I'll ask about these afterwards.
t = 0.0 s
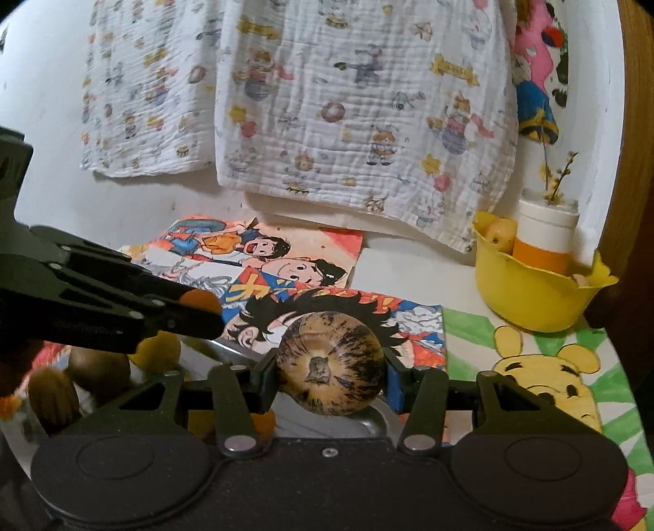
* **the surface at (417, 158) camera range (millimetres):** 402
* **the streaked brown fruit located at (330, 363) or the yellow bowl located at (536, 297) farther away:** yellow bowl
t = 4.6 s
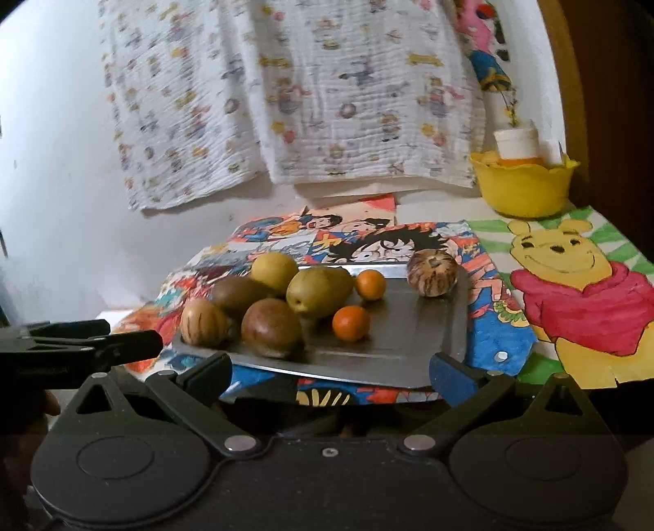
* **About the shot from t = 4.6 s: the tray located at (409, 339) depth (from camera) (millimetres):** 262
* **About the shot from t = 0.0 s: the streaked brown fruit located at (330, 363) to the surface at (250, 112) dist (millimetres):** 429
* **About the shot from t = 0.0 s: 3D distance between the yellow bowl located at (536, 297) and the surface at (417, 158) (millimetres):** 250
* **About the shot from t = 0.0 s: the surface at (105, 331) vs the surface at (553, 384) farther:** surface at (553, 384)
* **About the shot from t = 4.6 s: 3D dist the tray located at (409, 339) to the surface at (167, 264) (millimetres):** 883
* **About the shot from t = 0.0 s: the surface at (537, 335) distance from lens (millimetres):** 321
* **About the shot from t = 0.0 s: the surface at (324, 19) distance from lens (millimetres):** 334
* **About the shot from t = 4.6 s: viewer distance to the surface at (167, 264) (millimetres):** 898
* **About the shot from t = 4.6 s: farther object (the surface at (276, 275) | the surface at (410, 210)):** surface at (410, 210)
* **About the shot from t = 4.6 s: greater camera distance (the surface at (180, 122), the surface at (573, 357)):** surface at (180, 122)
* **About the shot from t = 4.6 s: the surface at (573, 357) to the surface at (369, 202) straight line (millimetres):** 536
